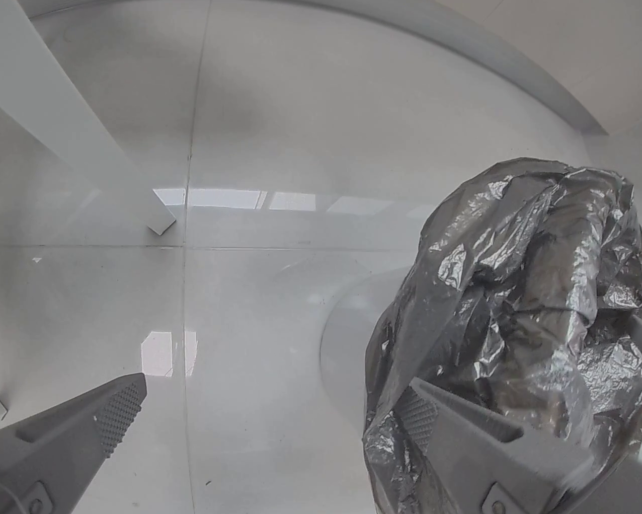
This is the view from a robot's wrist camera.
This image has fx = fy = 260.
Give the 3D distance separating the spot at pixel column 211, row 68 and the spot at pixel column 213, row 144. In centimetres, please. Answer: My estimate is 13.2cm.
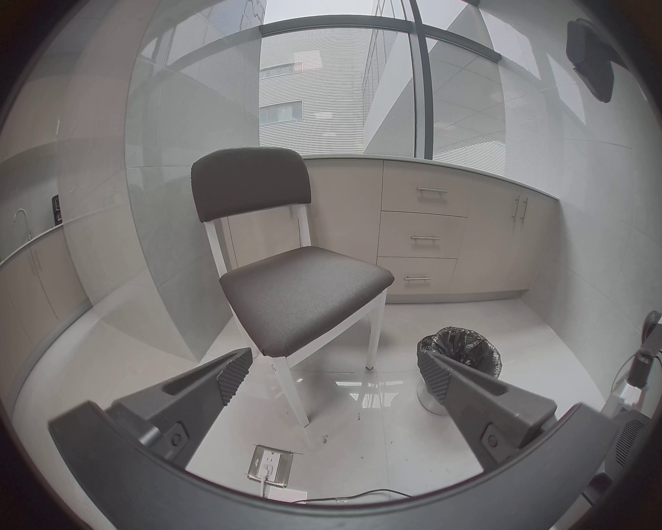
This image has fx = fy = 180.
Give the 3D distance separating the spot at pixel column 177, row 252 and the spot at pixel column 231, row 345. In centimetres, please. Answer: My estimate is 49.6cm.
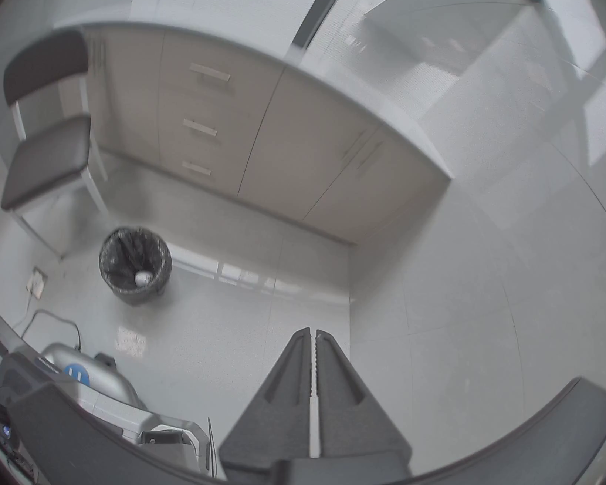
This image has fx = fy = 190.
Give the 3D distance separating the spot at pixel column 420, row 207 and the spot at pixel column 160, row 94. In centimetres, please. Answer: My estimate is 123.4cm.
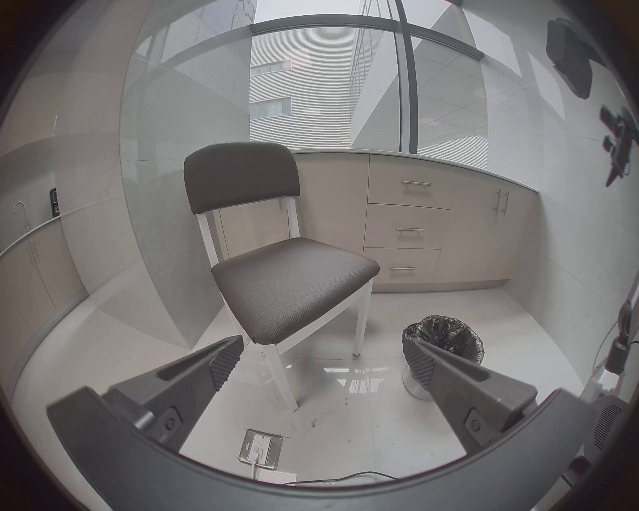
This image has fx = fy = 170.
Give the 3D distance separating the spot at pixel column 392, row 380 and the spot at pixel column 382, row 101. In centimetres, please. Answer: My estimate is 163.8cm.
